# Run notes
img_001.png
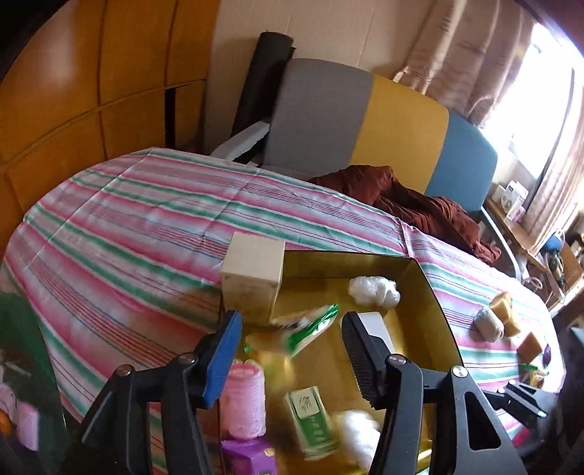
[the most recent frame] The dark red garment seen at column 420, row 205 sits 564 millimeters from the camera.
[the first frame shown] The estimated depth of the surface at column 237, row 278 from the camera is 188 millimeters.
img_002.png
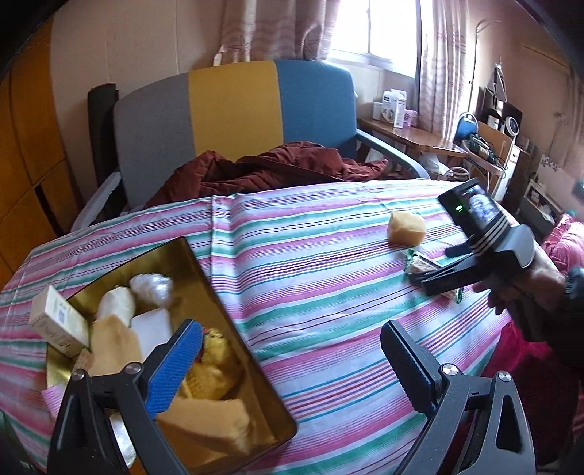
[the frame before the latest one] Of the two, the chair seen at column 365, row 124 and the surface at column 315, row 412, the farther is the chair seen at column 365, row 124.
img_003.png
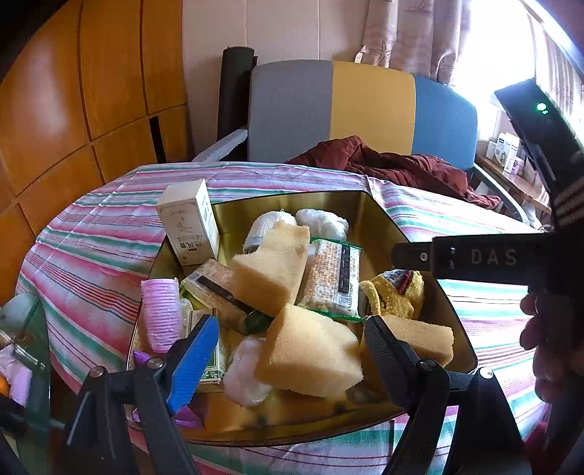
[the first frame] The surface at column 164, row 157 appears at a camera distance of 485 millimeters.
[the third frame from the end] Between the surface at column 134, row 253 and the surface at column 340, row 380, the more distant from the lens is the surface at column 134, row 253.
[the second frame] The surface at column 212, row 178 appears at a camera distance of 564 millimeters.
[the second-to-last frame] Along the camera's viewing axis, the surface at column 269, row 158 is 562 millimeters out.
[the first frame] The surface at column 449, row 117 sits 668 millimeters from the camera.
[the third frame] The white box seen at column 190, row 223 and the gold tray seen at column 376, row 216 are 235 millimeters apart.
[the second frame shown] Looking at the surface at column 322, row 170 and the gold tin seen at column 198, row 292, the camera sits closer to the gold tin seen at column 198, row 292.
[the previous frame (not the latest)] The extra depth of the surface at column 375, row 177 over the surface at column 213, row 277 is 334 millimeters.
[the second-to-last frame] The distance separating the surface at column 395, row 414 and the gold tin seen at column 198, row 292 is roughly 281 millimeters.
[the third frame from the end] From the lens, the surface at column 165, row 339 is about 216 millimeters away.
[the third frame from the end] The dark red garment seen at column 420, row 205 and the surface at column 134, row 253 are 691 millimeters apart.
